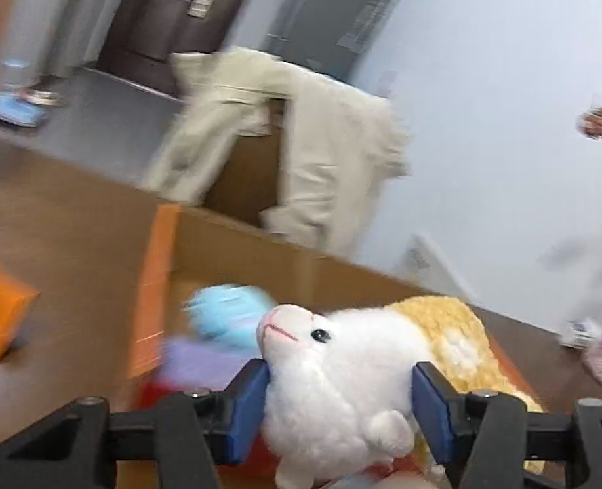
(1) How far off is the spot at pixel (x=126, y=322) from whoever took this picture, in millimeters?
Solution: Roughly 365 mm.
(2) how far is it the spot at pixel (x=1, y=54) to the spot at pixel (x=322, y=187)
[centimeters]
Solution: approx 79.0 cm
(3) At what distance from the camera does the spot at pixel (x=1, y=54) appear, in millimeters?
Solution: It's roughly 435 mm from the lens.
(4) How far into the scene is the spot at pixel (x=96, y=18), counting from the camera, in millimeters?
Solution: 3752 mm from the camera.
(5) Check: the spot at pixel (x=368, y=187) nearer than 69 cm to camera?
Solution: no
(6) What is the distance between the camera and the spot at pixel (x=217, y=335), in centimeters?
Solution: I'd estimate 35.9 cm.
